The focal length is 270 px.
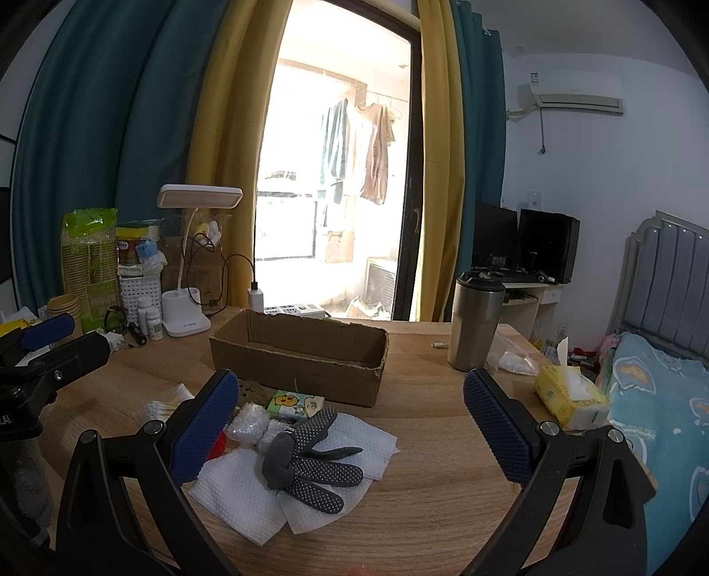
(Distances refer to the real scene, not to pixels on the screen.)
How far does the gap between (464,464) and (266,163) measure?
1756 mm

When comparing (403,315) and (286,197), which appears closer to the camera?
(403,315)

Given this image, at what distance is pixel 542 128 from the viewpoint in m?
1.494

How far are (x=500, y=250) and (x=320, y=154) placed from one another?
1.344 meters

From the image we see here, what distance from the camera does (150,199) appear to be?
23.87 inches

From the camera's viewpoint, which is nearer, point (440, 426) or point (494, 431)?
point (494, 431)

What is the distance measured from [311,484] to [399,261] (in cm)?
129.3

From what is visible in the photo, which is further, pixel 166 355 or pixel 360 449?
pixel 166 355

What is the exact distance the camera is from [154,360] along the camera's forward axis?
380mm

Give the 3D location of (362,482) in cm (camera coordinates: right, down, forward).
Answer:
(1.2, 19.2, 22.3)

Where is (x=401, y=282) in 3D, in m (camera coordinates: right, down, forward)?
(0.274, -0.042, 1.456)

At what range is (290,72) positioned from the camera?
1.355 meters

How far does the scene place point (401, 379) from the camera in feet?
1.376

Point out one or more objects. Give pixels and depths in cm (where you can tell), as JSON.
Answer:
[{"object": "bed", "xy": [656, 399]}, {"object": "steel tumbler", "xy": [477, 324], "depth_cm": 40.6}, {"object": "small tissue pack", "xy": [295, 404], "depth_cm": 30.9}, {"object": "grey dotted glove", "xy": [310, 457], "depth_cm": 23.2}, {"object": "yellow tissue pack", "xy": [567, 395], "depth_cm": 26.6}]

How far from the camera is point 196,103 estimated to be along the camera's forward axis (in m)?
0.586

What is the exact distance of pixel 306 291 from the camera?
1.996 metres

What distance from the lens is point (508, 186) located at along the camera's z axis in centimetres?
183.7

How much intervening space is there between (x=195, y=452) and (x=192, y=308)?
550 mm
